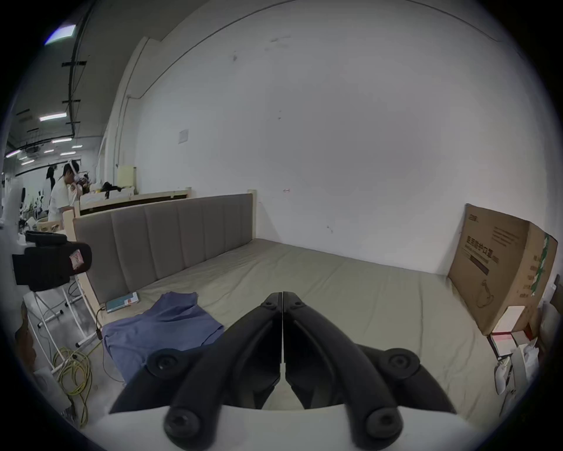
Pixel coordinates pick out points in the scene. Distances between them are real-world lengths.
Point <308, 140> lies at a distance from point <244, 238> of about eighty-one centimetres.
From the viewpoint of this photo, point <306, 113> is ninety-six centimetres away.
The straight-line distance between point <228, 170> and point <181, 221> is seventy-eight centimetres.
The depth of point <244, 238> is one hundred twenty centimetres.
The depth of point <228, 170> is one hundred thirty-five centimetres.
Comparing point <181, 221> with point <308, 140>, the nearer to the camera is point <181, 221>.
In the real scene, point <269, 99> and point <306, 113> are separated by thirty-five centimetres, point to point.
From the look of it, point <269, 99> is one hundred four centimetres from the camera.
